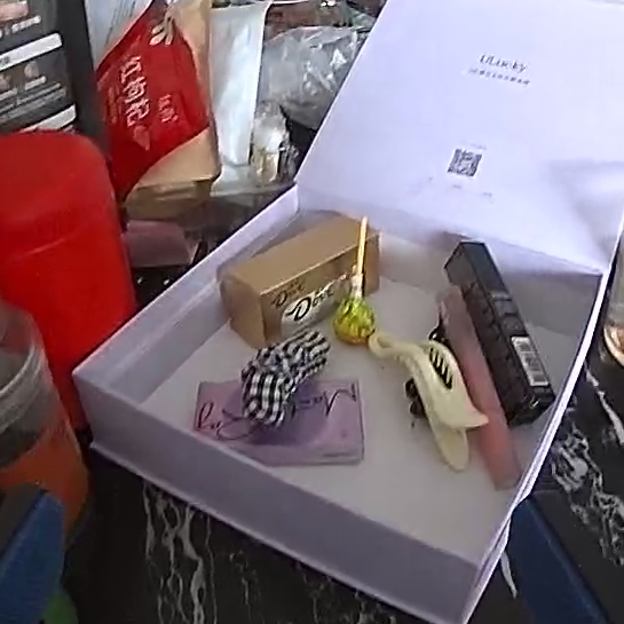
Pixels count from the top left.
grip width for the gold carton near (292, 283)	54mm.
the gold carton near (292, 283) measured length	89mm.
the red canister near (44, 200) z distance from camera	316mm.
